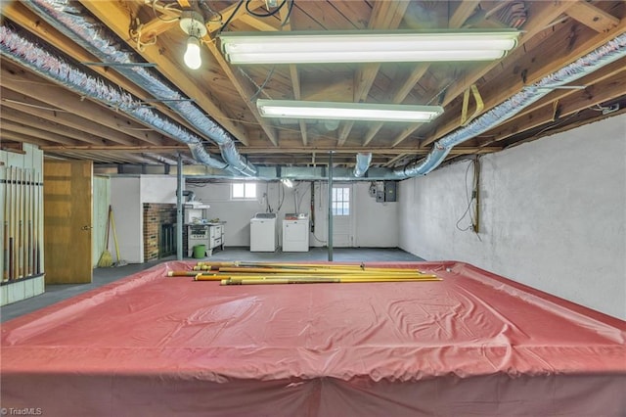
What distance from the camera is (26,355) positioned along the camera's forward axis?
98cm

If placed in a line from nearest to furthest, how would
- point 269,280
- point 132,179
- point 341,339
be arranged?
point 341,339 < point 269,280 < point 132,179

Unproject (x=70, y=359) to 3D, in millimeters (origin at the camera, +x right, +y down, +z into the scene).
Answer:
(-877, 548, 967)

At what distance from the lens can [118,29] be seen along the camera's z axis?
1.30m

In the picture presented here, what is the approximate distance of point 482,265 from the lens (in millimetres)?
3965

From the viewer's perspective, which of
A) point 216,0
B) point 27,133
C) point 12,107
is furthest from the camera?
point 27,133

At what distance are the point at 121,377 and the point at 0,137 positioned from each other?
4260mm

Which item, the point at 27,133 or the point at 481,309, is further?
the point at 27,133

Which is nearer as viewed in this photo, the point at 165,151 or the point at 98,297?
the point at 98,297

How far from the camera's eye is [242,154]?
418 centimetres

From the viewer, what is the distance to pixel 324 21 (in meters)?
1.55

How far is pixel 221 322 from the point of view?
4.36ft

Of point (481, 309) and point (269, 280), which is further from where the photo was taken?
point (269, 280)

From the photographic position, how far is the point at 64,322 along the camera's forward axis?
4.21 feet

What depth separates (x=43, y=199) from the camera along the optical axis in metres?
4.08

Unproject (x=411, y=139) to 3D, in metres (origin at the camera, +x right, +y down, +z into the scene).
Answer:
(1.42, -1.00, 3.86)

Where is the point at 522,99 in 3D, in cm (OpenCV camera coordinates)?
(153, -79, 194)

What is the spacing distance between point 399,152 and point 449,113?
3.06 ft

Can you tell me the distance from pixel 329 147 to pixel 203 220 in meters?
4.53

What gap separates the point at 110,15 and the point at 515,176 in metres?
4.12

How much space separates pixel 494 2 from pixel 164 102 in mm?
2184

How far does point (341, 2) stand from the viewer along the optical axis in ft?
4.62

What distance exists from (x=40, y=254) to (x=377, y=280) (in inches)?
183
